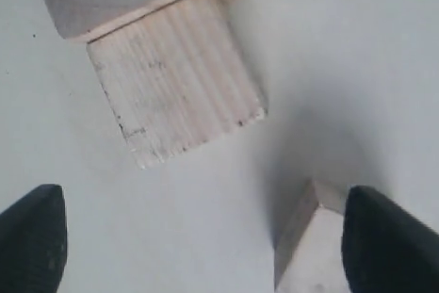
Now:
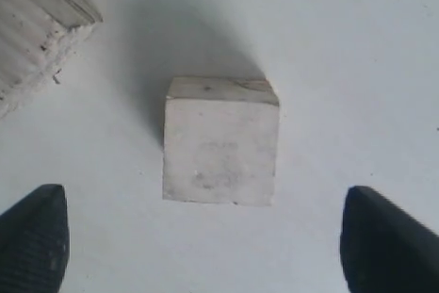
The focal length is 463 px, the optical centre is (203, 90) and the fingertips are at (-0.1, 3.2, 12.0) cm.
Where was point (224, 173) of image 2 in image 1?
out of view
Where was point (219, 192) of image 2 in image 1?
out of view
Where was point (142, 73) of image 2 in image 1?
[282, 164]
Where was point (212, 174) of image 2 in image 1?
[331, 290]
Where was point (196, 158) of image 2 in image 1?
[323, 270]
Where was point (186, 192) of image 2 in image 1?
out of view
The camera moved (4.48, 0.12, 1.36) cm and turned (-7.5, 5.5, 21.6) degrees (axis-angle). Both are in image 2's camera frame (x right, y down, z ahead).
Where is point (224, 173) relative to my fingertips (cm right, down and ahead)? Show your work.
Same point in image 1: out of view, so can't triangulate
Estimated depth ~ 16.2 cm
Right of the camera = (x - centre x) * depth / focal length = (224 - 203) * 16.2 / 463 = 0.7 cm
Down from the camera = (y - centre y) * depth / focal length = (173 - 90) * 16.2 / 463 = 2.9 cm
Offset = (right, down, depth) - fingertips = (0.7, 2.9, 16.2) - (-0.1, 3.2, 12.0) = (0.8, -0.3, 4.2) cm
Would closing now pinch that exact spot? no
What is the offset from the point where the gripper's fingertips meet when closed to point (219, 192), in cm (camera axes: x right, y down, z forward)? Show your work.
Same point in image 1: out of view, so can't triangulate
Estimated depth ~ 16.4 cm
Right of the camera = (x - centre x) * depth / focal length = (219 - 203) * 16.4 / 463 = 0.6 cm
Down from the camera = (y - centre y) * depth / focal length = (192 - 90) * 16.4 / 463 = 3.6 cm
Offset = (right, down, depth) - fingertips = (0.6, 3.6, 16.4) - (-0.1, 3.2, 12.0) = (0.7, 0.4, 4.4) cm
Would closing now pinch that exact spot? no
